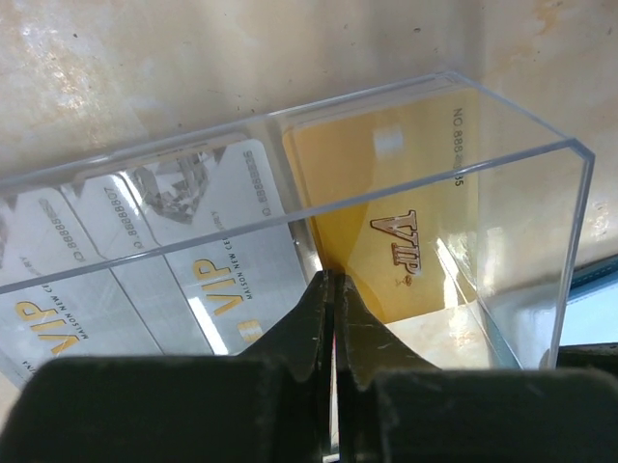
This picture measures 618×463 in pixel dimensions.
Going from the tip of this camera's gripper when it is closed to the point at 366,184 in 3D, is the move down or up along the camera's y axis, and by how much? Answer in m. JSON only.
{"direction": "up", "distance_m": 0.034}

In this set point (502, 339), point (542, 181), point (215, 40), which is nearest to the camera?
point (215, 40)

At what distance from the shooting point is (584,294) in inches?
6.85

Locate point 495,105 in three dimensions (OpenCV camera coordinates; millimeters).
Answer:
(61, -41, 131)

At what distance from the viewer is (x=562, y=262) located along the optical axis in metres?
0.173

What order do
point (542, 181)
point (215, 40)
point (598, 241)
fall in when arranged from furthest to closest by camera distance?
1. point (598, 241)
2. point (542, 181)
3. point (215, 40)

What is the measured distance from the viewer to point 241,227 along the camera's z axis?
13.5 centimetres

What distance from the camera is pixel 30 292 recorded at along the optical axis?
5.91 inches

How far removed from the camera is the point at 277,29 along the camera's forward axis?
4.63 inches

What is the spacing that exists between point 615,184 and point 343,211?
0.114 m

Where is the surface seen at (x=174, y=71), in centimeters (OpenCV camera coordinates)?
(-3.8, -4.6, 12.2)

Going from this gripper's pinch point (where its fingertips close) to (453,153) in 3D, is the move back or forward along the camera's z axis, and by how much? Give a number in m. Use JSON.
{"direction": "back", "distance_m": 0.022}

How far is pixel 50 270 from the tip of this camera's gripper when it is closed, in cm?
9.8

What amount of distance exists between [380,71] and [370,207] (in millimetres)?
42

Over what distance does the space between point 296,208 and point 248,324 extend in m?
0.056

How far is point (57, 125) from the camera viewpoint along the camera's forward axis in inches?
5.01

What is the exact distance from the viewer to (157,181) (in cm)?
13.2

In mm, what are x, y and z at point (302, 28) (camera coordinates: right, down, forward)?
(-2, -57, 118)

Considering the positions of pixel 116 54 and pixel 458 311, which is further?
pixel 458 311

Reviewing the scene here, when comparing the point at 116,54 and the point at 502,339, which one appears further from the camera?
the point at 502,339

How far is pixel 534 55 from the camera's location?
12.7 centimetres

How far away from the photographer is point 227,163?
0.129m

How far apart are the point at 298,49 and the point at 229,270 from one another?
76 mm

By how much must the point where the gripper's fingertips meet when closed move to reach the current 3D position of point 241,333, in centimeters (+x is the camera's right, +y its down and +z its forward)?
(-3.5, 2.1, 1.7)

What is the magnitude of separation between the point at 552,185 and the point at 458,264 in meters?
0.048

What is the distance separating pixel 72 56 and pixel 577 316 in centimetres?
21.5

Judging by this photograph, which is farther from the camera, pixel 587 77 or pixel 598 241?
pixel 598 241
